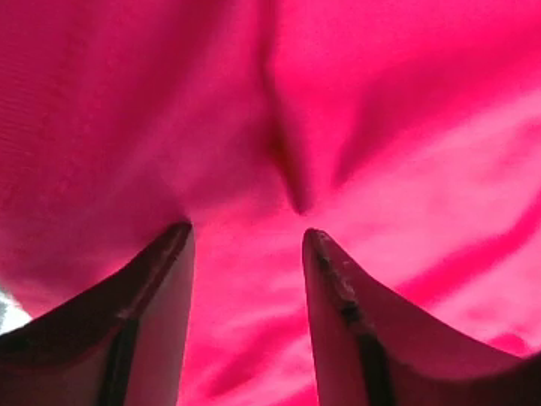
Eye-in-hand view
The camera is separated from the surface at column 350, row 309 by 94 millimeters.
In this image, the depth of the surface at column 528, row 0 is roughly 141 millimeters.
From the lens, the surface at column 529, row 370 is about 38 millimeters away.
Judging by eye, the surface at column 245, row 268 is 163 millimeters from the camera.
